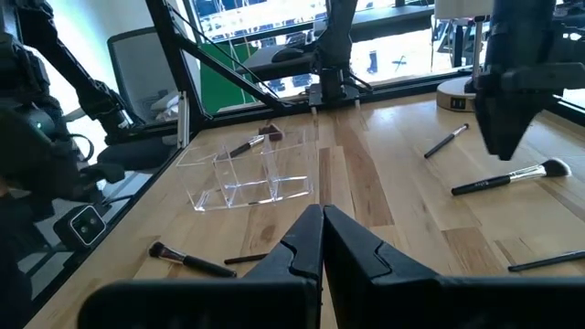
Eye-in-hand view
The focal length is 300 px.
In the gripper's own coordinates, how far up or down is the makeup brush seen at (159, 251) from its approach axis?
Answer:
17.5 cm down
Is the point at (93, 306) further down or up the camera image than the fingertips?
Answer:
down
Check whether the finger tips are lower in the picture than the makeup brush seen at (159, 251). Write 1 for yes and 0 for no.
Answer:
0
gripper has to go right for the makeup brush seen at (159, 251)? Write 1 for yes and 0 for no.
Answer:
0
